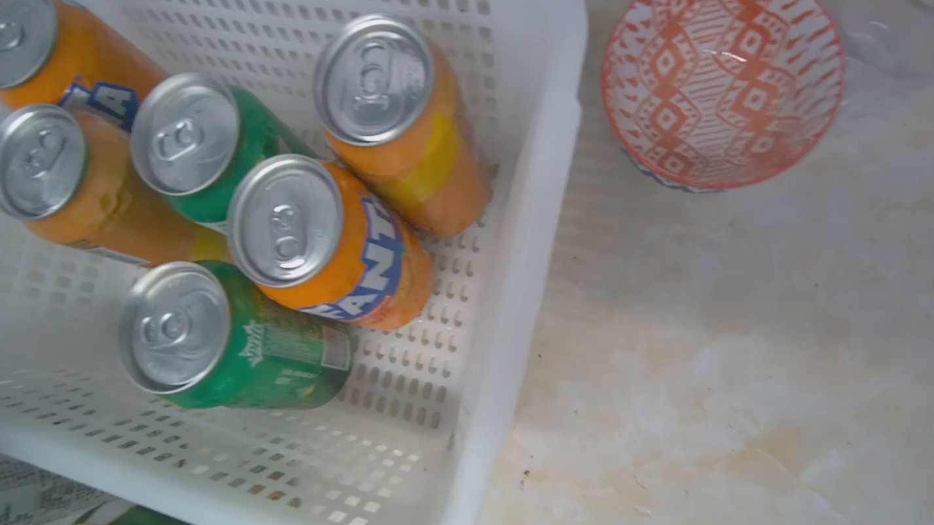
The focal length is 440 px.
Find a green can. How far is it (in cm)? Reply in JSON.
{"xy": [206, 131], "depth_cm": 19.4}
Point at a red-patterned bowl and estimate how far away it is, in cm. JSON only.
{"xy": [725, 60], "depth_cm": 25.9}
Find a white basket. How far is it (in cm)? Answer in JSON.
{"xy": [350, 485], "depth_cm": 21.9}
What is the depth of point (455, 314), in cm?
28.3
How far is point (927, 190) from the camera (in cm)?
24.9
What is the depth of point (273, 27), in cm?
26.7
